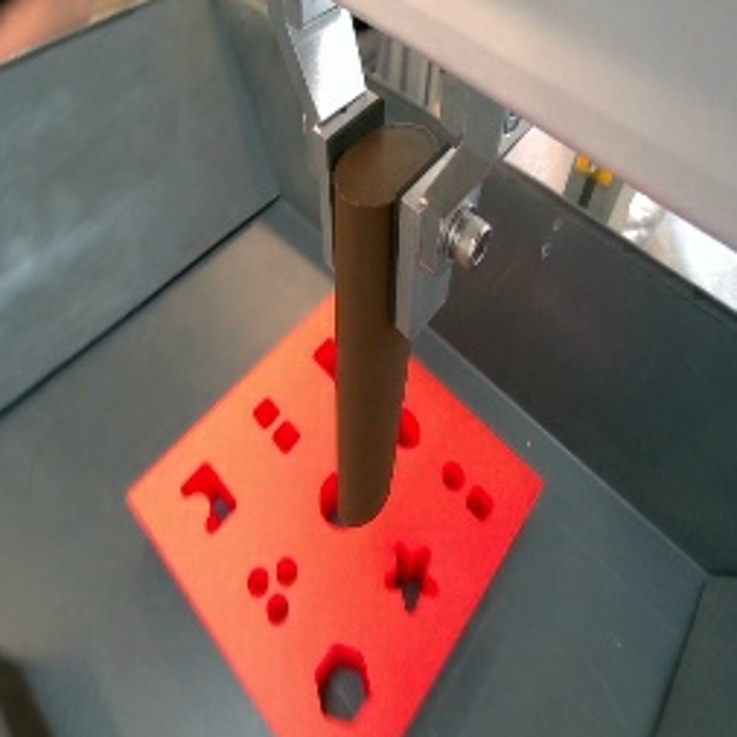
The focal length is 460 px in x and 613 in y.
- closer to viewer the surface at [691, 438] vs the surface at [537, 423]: the surface at [691, 438]
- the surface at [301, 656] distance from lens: 29 cm
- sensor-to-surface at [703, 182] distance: 6 cm
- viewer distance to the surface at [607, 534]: 39 cm
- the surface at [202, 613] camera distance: 30 cm
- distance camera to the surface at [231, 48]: 52 cm
